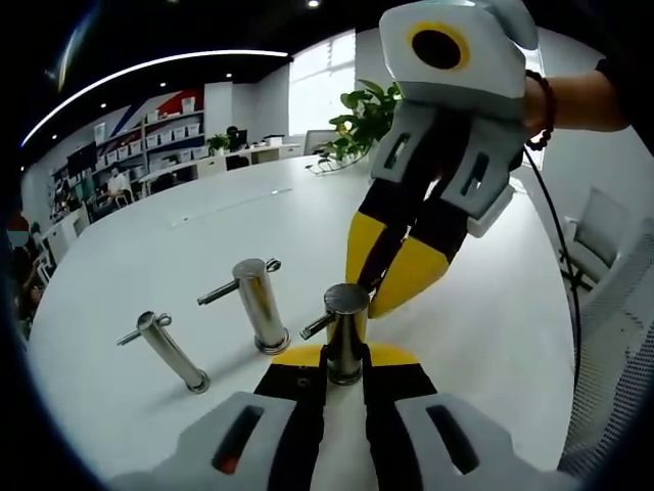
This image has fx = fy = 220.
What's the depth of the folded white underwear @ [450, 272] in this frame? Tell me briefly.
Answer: There isn't a folded white underwear in this view.
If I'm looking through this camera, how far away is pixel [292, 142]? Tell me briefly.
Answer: About 154 inches.
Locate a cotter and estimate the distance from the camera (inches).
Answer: [316, 328], 4 inches
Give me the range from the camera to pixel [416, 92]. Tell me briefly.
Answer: 4 inches from the camera.
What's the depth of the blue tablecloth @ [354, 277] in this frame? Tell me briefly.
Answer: I can't find the blue tablecloth in this picture.
